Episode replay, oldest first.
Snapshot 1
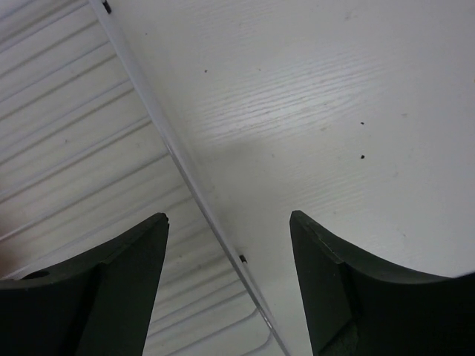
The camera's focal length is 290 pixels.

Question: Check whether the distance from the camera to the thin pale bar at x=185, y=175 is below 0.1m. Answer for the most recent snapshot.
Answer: Nope

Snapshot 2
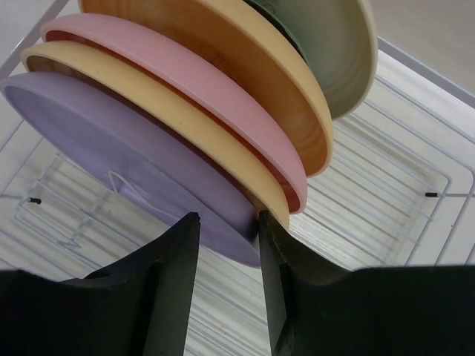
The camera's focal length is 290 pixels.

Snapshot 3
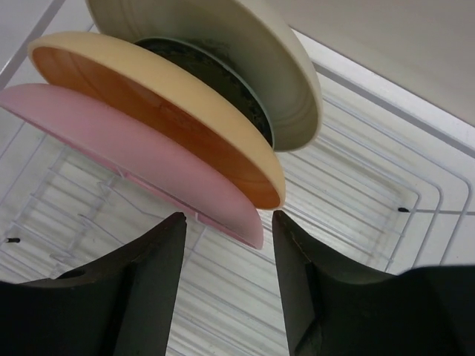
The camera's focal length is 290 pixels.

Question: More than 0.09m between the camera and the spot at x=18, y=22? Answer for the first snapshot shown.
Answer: Yep

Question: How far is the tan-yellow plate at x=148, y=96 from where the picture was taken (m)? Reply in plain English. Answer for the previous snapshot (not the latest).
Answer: The tan-yellow plate at x=148, y=96 sits about 0.108m away.

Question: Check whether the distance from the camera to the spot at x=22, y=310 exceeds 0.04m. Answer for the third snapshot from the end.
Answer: Yep

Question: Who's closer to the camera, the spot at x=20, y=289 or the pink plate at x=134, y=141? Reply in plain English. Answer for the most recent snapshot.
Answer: The spot at x=20, y=289 is closest.

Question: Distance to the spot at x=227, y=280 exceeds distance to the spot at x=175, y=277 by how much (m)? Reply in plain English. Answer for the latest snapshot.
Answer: About 0.189m.

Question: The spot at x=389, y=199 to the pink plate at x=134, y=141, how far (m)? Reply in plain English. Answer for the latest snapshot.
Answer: Just about 0.304m.

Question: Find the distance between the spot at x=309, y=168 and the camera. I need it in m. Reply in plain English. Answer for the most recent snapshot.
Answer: It's about 0.335m away.

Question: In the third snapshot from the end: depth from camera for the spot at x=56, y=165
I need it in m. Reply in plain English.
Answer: Roughly 0.250m.

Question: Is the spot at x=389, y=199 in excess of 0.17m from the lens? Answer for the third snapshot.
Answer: Yep

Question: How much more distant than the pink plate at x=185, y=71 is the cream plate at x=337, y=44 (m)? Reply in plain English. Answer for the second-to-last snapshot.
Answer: That's about 0.064m.

